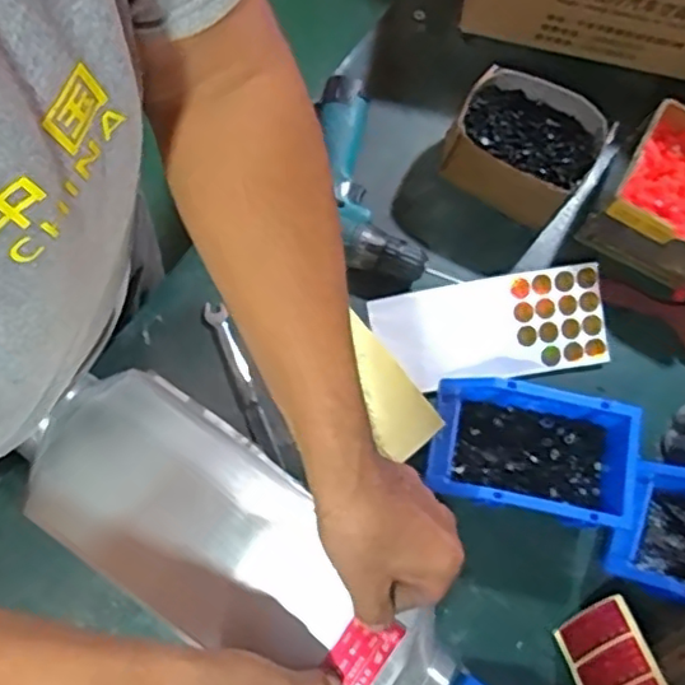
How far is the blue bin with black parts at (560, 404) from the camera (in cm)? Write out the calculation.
Edge pixels: (429, 444), (634, 487)
Physical span ≈ 20.1 cm
Span in pixels = √((634 - 429)² + (487 - 444)²) = 209 px
Focal length ≈ 710 px
Distance = focal length × physical span / span in pixels = 710 × 20.1 / 209 = 68.3 cm
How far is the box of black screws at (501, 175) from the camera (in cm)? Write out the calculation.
Edge pixels: (467, 94), (591, 166)
Physical span ≈ 15.3 cm
Span in pixels = √((591 - 467)² + (166 - 94)²) = 143 px
Distance = focal length × physical span / span in pixels = 710 × 15.3 / 143 = 76.0 cm
